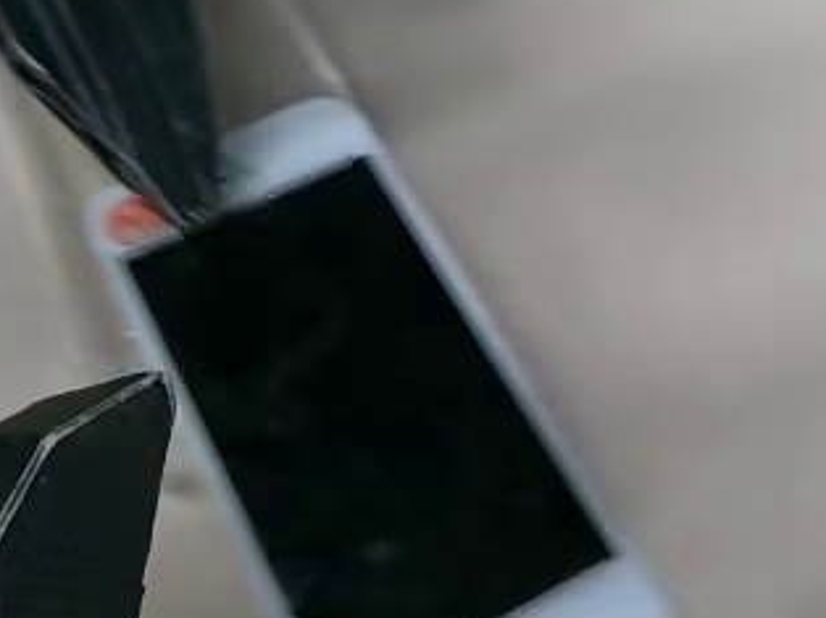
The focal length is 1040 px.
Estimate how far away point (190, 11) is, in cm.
17.0
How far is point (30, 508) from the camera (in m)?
0.071
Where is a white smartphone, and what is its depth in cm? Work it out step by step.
Location: (451, 585)
Edges: (229, 512), (520, 371)
Span in the image = sqrt((520 - 229)^2 + (512 - 371)^2) = 323 px
Real span: about 5.5 cm
Depth = focal length * real span / span in the image = 1040 * 5.5 / 323 = 17.7 cm
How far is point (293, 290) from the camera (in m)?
0.180
